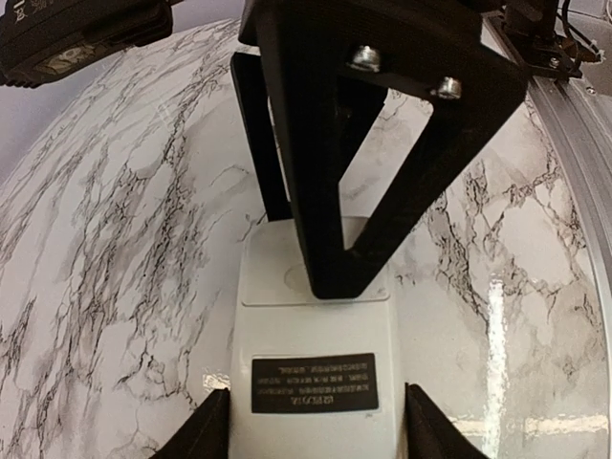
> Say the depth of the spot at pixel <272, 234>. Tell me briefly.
The spot at pixel <272, 234> is at a depth of 0.115 m.
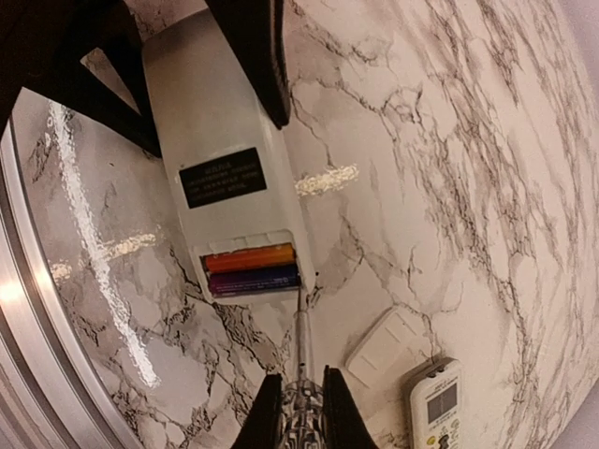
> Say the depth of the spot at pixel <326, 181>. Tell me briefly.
The spot at pixel <326, 181> is at a depth of 0.179 m.
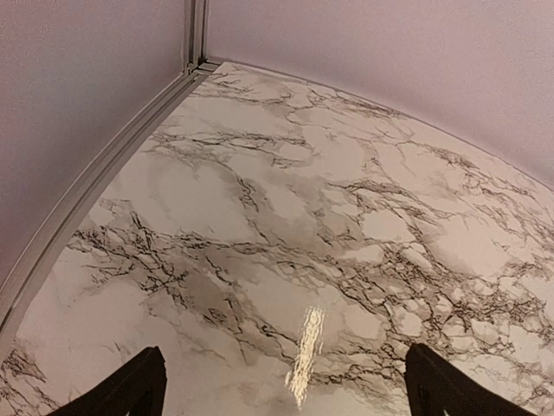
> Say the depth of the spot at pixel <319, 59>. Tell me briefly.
The spot at pixel <319, 59> is at a depth of 0.433 m.
